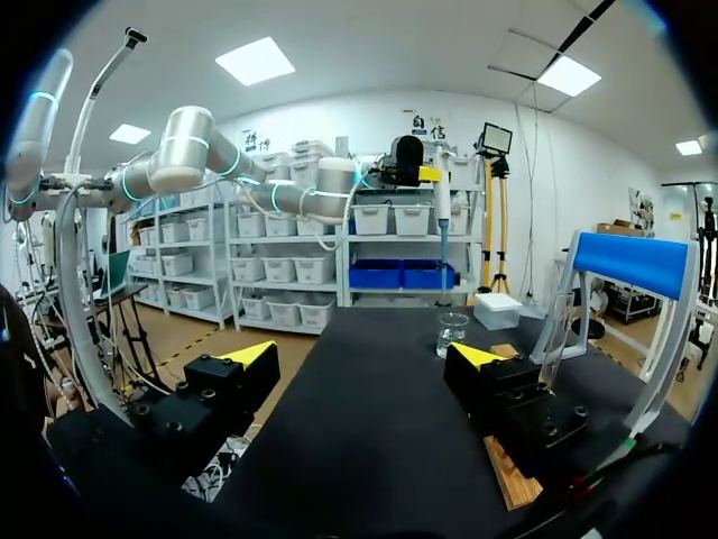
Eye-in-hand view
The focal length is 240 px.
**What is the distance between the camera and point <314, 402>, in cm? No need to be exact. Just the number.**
32

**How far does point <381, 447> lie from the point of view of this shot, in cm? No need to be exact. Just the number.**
23

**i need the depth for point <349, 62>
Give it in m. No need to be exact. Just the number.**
1.65

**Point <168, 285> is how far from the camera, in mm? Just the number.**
2469

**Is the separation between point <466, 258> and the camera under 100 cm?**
no

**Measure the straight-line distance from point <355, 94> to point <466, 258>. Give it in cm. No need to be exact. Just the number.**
220

